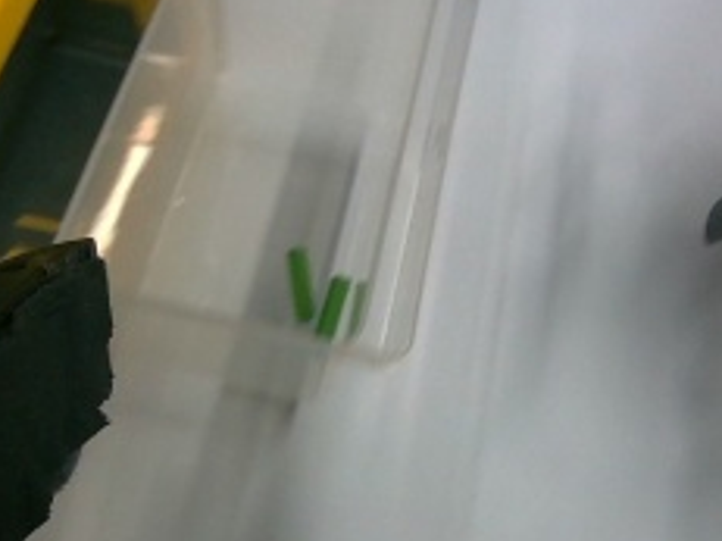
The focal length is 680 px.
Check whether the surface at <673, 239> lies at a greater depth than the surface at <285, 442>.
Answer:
Yes
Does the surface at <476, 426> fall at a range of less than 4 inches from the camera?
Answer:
No
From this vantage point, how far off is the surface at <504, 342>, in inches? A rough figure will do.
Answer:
~10 inches
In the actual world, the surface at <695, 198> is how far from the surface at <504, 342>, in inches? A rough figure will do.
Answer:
~4 inches
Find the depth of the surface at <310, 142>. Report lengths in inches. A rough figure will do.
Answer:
~11 inches
